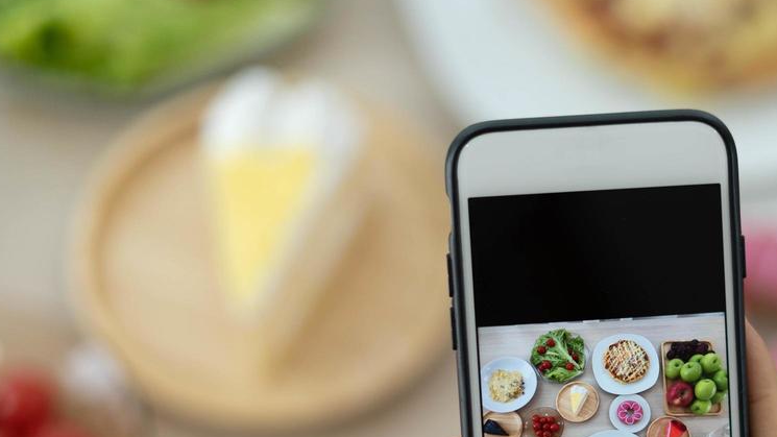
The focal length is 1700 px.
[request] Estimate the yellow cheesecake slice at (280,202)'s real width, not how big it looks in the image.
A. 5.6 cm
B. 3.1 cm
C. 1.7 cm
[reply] A
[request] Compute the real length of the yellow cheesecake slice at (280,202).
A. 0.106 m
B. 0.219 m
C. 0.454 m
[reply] A
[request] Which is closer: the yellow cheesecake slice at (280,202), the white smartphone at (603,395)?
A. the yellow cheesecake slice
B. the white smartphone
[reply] B
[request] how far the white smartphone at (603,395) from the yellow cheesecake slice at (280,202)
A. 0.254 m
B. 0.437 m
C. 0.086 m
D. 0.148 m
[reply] A
